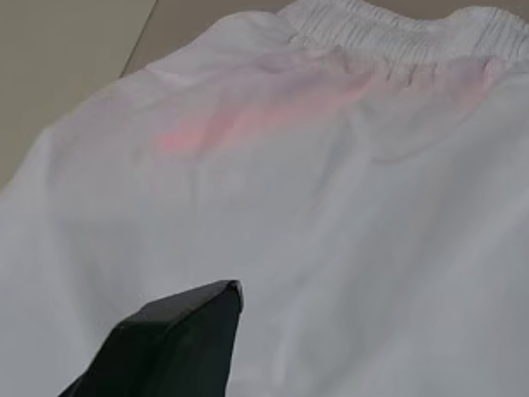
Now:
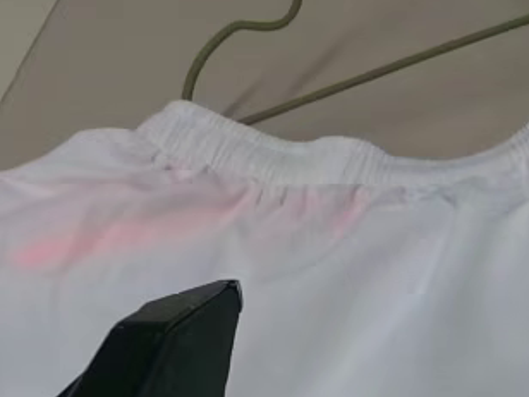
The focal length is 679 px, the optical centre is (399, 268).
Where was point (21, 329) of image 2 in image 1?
[161, 213]
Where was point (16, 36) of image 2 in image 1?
out of view
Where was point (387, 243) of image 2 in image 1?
[519, 119]
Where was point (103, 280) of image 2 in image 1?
[233, 166]
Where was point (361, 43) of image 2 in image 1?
out of view
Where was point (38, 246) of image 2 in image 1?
[177, 134]
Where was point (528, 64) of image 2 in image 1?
out of view
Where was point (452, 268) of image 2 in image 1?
out of view
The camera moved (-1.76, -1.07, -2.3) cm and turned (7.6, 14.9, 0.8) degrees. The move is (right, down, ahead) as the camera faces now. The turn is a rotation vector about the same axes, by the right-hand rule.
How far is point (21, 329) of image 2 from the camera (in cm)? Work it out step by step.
Match in image 1: (161, 213)
Lens distortion: too large to triangulate
Depth ≈ 27.9 cm
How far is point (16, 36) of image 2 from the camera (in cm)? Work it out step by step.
Match in image 1: out of view, so can't triangulate
Depth ≈ 43.7 cm
